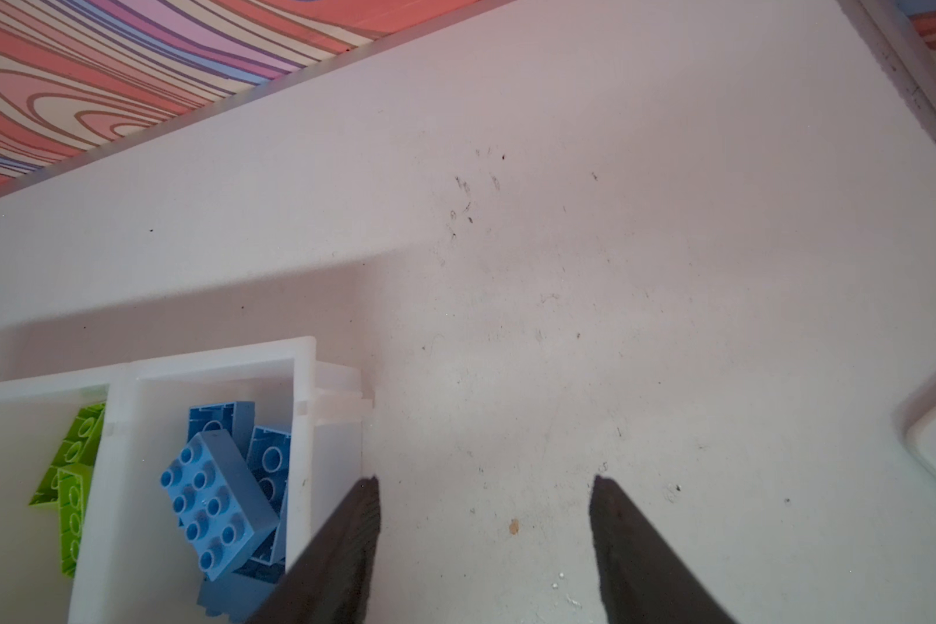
* **L/R of the blue lego at (219, 504) w.r.t. gripper:** left
* **gap fingertips the lime green lego at (76, 474) (cm):** 30
* **end effector approach distance the blue lego at (219, 504) (cm):** 7
